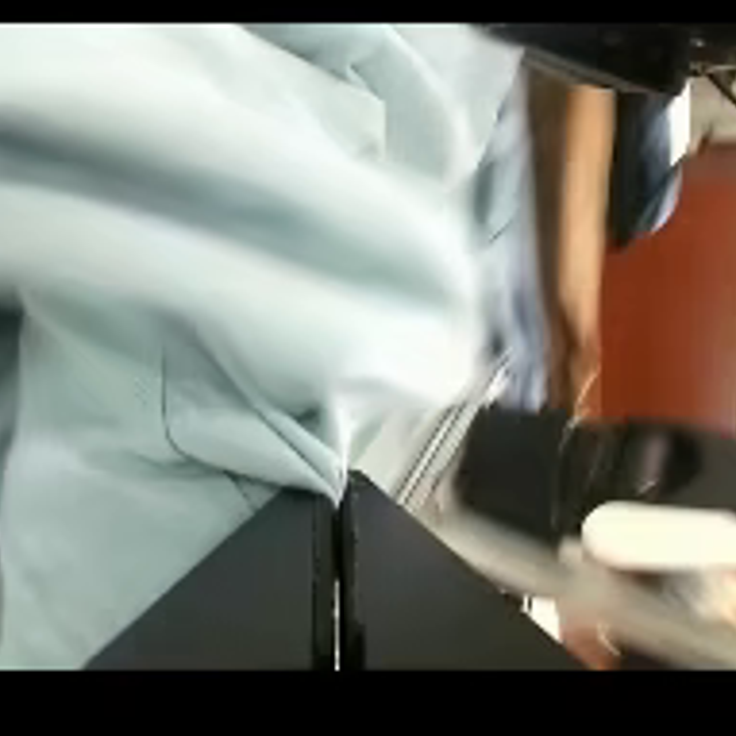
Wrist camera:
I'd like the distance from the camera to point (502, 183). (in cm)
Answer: Estimated at 66.5 cm.
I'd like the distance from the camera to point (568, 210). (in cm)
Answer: Estimated at 72.5 cm.
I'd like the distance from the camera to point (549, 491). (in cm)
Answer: Estimated at 60.2 cm.
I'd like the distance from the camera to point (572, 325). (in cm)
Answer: Estimated at 76.9 cm.
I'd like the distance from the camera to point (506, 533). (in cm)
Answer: Estimated at 61.1 cm.
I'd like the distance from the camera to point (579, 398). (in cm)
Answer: Estimated at 77.4 cm.
